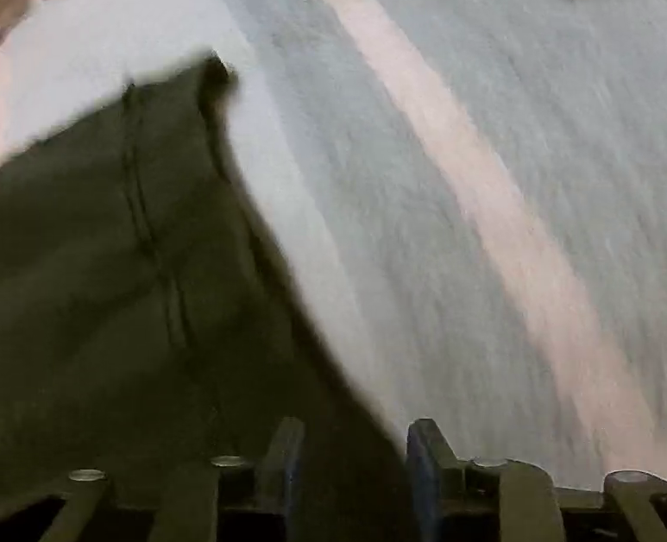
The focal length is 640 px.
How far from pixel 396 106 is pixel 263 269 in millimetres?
83

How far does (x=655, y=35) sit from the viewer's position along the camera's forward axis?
0.201m

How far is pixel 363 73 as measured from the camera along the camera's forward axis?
26.2 centimetres

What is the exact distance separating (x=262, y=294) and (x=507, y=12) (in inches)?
5.96

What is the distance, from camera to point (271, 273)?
0.239 m

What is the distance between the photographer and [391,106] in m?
0.247

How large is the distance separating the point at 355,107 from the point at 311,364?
112 millimetres

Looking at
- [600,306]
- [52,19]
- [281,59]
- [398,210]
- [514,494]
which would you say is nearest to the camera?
[514,494]

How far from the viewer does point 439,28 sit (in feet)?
0.829

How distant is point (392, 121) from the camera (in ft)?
0.797

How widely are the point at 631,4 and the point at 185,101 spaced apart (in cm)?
20.7

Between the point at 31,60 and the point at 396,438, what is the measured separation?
0.440 m

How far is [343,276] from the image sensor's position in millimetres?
224

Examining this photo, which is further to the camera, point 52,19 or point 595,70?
point 52,19

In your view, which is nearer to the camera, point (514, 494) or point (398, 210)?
point (514, 494)

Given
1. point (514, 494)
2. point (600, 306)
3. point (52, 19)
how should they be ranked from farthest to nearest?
point (52, 19), point (600, 306), point (514, 494)

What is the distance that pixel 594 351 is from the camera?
0.171 meters

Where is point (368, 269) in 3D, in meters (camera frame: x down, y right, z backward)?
(0.000, 0.012, -0.221)

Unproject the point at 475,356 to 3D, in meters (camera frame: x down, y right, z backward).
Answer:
(0.026, 0.043, -0.189)

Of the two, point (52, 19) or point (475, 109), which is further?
point (52, 19)

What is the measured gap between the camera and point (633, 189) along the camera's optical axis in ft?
0.605

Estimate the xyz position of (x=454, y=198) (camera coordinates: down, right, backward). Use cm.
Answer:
(-2.5, 4.2, -21.5)

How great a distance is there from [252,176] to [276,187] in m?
0.016
